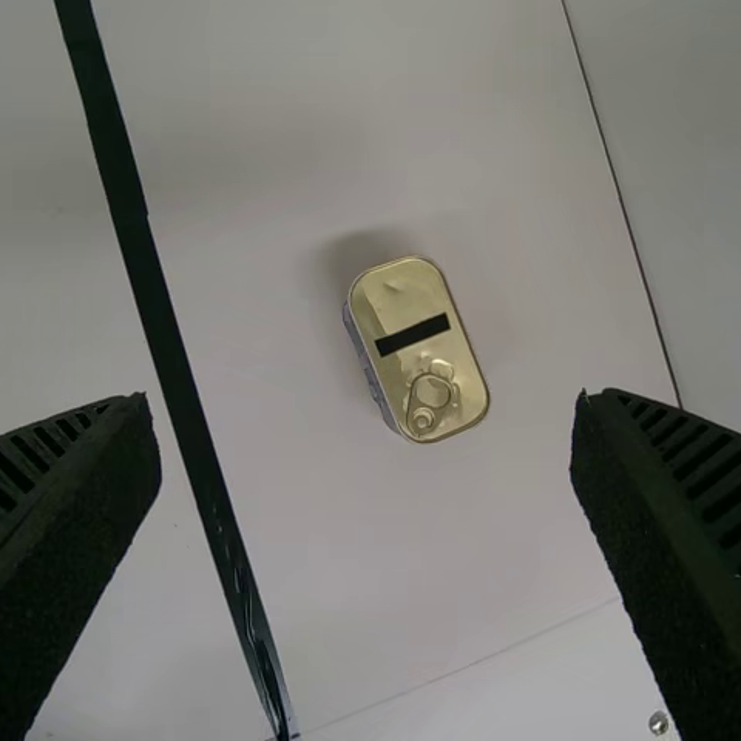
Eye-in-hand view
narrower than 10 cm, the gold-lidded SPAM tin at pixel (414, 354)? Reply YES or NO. YES
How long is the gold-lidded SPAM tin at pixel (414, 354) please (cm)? about 10.1 cm
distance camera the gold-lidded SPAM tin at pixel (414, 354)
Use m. about 0.330 m
